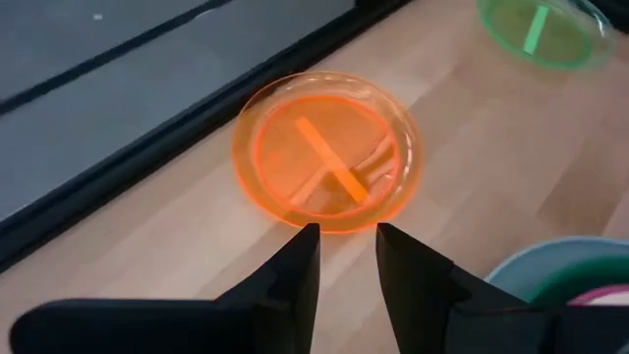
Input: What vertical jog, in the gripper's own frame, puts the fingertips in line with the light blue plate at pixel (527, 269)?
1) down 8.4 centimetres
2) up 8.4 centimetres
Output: 1
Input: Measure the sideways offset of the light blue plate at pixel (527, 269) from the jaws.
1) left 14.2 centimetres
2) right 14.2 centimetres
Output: 2
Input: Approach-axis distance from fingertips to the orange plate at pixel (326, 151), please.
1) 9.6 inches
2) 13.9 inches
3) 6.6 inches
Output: 3
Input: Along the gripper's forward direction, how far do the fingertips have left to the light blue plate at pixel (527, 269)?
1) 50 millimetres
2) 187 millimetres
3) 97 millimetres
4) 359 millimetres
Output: 3
